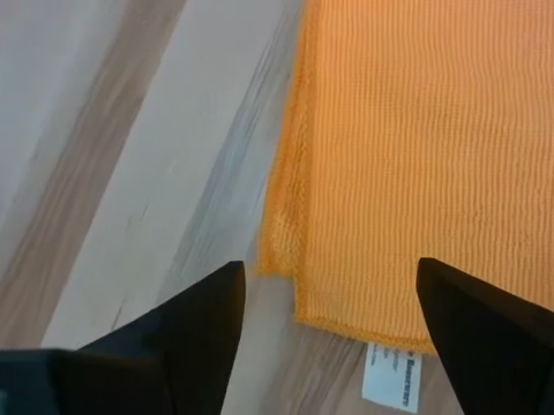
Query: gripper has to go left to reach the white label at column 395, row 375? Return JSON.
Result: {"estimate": false}
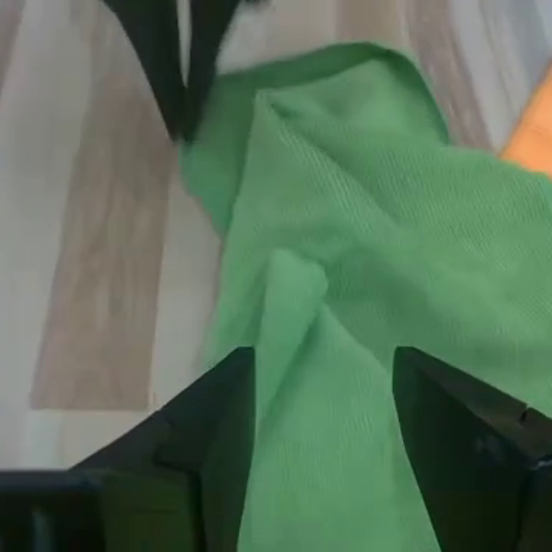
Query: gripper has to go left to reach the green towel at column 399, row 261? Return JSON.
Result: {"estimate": false}
